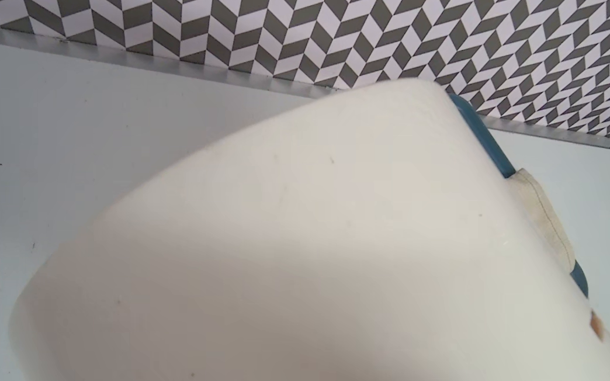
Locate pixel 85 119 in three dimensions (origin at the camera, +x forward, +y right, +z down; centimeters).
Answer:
(36.3, -19.3, -5.4)

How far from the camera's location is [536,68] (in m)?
0.528

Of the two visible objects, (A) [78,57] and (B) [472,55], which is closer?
(A) [78,57]

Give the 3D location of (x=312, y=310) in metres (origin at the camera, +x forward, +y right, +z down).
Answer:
(0.097, 0.002, 0.029)

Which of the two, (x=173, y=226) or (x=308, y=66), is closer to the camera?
(x=173, y=226)

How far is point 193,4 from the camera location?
393 millimetres

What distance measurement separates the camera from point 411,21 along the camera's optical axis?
0.442 m

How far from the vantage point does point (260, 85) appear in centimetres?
46.4

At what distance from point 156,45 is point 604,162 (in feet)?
2.210

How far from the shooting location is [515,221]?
139mm

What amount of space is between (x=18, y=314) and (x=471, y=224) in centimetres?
13.7

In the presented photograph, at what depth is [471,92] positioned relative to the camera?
547mm

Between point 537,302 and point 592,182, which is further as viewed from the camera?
point 592,182

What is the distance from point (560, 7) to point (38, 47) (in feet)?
1.727

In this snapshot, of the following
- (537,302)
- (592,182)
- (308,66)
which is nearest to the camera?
(537,302)

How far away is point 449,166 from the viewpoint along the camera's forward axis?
0.451 ft

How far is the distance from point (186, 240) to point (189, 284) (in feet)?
0.036

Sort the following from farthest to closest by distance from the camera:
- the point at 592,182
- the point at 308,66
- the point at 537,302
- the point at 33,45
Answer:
the point at 592,182 > the point at 308,66 > the point at 33,45 > the point at 537,302

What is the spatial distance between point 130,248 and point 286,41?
0.374 meters

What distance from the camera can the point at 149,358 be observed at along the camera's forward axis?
0.094 metres

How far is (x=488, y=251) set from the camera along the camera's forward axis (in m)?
0.124

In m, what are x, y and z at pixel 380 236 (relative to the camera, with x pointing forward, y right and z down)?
(0.112, 0.022, 0.013)

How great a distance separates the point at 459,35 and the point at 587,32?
161mm
